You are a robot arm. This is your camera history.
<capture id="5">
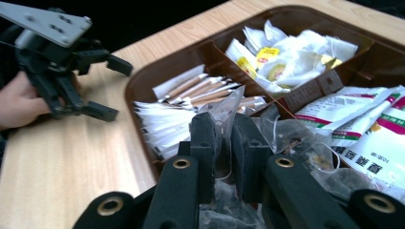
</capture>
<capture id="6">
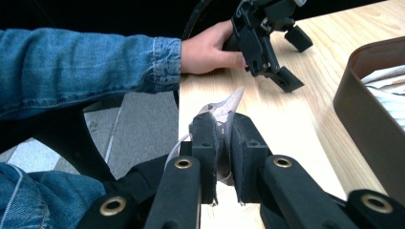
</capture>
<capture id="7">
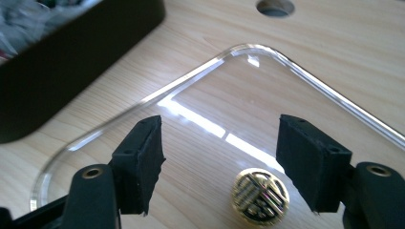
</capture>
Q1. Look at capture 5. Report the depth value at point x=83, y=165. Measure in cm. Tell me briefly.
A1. Depth: 25.4 centimetres.

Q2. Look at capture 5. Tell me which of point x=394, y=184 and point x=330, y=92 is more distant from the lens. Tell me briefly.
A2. It would be point x=330, y=92.

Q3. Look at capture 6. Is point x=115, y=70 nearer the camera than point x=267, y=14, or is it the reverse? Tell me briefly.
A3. Point x=267, y=14, I think.

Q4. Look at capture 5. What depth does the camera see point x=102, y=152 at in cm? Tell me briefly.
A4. It's about 26.2 centimetres away.

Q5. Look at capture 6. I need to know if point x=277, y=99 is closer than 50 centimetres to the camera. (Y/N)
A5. Y

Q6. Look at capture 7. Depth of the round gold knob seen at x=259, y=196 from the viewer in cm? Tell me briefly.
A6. Around 12.4 centimetres.

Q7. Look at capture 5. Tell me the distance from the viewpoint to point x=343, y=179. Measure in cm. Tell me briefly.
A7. I'd estimate 12.7 centimetres.

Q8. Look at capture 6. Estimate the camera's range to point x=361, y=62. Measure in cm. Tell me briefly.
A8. It's roughly 22.4 centimetres from the lens.

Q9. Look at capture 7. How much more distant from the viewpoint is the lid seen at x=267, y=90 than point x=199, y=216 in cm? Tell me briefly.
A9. That's about 5.7 centimetres.

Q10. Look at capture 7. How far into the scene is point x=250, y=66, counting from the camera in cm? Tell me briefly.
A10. Roughly 21.8 centimetres from the viewpoint.

